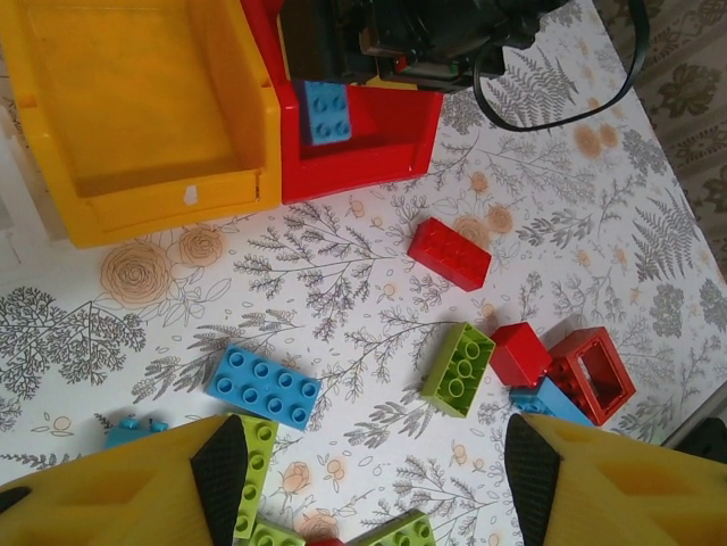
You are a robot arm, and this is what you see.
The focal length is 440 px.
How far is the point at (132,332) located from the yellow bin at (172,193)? approx. 8.7 cm
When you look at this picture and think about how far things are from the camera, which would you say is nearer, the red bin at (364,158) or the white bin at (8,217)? the white bin
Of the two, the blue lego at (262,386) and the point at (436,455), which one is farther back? the point at (436,455)
